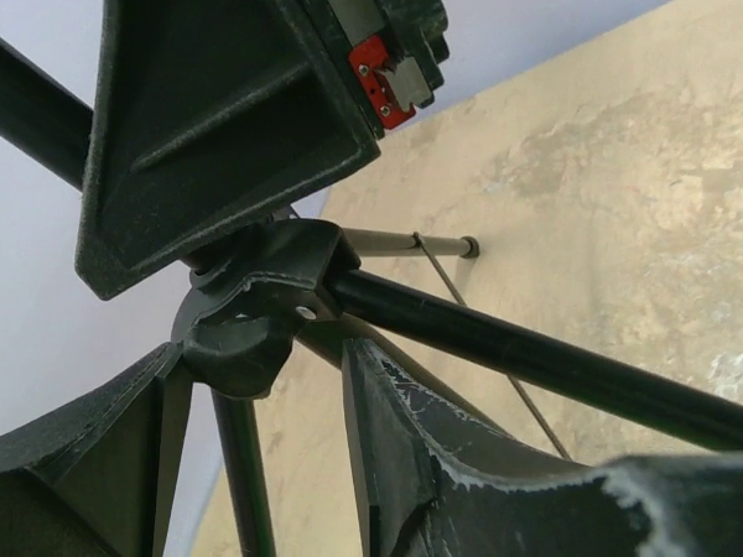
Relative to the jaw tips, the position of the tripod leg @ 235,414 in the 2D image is lower.
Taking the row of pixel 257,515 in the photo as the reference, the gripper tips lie above it.
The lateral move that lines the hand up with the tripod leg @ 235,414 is 0.009m to the left.
